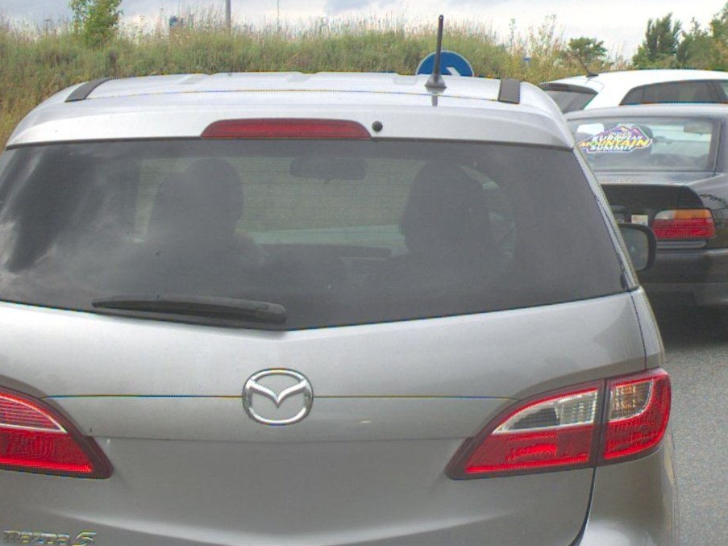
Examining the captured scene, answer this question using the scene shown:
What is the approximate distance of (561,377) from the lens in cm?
569

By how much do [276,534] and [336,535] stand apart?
127mm

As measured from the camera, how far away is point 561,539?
568 cm

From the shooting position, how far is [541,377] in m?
5.66

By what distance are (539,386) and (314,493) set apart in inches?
20.3

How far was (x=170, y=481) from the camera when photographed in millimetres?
5694

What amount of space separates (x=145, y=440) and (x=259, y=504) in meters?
0.33

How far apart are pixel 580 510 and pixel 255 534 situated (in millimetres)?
678

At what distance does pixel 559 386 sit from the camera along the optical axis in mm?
5634

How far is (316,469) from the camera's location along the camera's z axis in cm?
566

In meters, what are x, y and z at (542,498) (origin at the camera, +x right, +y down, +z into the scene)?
(0.37, 0.46, 5.68)

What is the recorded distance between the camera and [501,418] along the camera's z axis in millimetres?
5650

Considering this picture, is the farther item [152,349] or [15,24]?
[15,24]

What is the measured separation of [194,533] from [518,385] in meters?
0.75

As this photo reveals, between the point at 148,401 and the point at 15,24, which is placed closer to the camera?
the point at 148,401

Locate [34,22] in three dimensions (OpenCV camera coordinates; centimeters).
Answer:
(-466, -351, 3905)

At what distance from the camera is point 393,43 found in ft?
111

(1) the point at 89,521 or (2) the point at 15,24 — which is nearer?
(1) the point at 89,521

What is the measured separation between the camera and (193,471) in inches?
224

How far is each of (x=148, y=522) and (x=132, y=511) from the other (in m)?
0.04

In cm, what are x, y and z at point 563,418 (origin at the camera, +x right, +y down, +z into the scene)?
(40, 29, 561)
